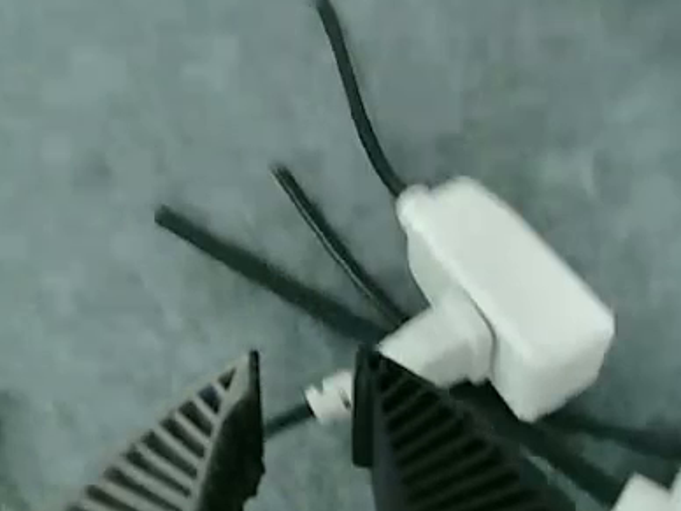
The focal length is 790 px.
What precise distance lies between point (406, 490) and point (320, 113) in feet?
0.485

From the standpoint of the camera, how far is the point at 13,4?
0.271m

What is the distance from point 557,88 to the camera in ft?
0.696

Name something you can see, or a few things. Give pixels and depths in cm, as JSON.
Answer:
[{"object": "slim white plug", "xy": [430, 338], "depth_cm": 16.2}]

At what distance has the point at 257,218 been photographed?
214 millimetres

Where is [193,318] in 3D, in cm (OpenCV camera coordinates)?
(-3.8, 1.6, 20.6)

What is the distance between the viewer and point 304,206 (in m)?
0.211

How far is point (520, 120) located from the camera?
8.28 inches

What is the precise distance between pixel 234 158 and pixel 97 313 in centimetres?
5.6

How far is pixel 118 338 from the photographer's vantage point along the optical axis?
20.8 cm

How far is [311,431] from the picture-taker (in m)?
0.188

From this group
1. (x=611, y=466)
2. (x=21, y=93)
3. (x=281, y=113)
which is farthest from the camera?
(x=21, y=93)

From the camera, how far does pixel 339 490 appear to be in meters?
0.182

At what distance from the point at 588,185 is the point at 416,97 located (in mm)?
54

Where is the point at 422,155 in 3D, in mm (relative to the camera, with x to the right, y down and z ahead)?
(22, -27, 212)

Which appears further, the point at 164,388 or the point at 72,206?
the point at 72,206

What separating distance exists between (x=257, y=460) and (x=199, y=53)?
0.518 ft

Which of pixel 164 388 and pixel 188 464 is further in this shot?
pixel 164 388
